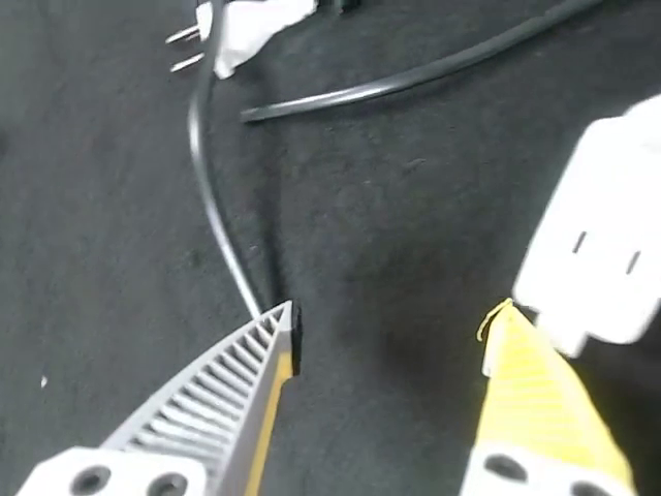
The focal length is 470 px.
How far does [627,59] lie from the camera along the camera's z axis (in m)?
0.133

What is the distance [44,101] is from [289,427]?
175mm

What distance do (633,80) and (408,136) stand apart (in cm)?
6.4

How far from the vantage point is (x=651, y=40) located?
13.1 centimetres

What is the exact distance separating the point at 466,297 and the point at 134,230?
12.6cm

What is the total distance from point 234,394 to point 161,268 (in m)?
0.096

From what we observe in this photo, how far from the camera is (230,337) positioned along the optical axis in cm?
11.1

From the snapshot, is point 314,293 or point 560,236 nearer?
point 560,236

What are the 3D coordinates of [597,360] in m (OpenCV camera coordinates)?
(0.072, 0.030, 0.126)

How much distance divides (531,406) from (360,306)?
6.6 centimetres

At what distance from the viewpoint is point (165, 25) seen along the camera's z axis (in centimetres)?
18.9

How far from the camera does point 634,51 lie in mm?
132

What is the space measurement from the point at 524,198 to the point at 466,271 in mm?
27

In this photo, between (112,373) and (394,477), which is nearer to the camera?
(394,477)

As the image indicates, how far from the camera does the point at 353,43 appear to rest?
16.1 cm

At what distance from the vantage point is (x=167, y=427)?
8.5 centimetres

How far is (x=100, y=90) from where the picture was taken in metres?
0.196

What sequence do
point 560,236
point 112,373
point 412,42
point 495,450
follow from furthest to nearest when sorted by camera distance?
point 112,373
point 412,42
point 560,236
point 495,450

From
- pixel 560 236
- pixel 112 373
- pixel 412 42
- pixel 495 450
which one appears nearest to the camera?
pixel 495 450

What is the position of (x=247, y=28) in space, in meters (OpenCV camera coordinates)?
(-0.030, -0.080, 0.169)

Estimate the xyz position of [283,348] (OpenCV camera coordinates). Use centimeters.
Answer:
(-1.1, 2.4, 11.4)

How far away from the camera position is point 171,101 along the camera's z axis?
183 millimetres

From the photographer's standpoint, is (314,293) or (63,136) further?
(63,136)
